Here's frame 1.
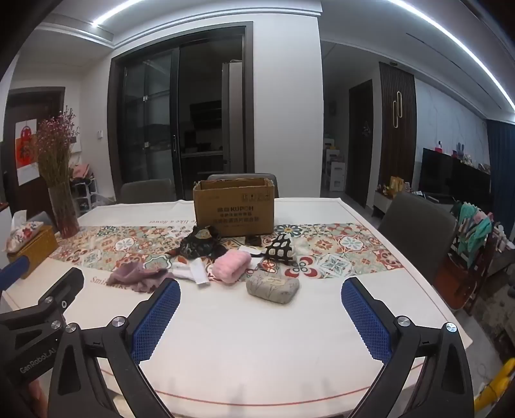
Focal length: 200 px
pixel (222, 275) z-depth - 39 centimetres.
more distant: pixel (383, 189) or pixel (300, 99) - Pixel (383, 189).
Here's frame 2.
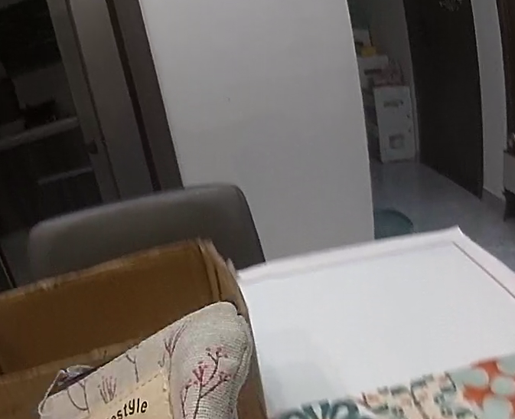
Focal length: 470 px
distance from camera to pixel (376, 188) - 312 centimetres.
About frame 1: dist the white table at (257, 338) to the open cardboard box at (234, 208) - 36 centimetres.
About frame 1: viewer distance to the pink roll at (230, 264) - 40 centimetres.
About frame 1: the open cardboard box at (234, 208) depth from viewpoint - 56 centimetres.
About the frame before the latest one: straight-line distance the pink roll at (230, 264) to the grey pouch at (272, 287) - 10 centimetres.
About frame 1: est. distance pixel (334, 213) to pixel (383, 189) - 206 centimetres.
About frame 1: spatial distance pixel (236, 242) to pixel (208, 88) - 376 centimetres.
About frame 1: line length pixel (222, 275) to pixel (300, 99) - 157 centimetres.
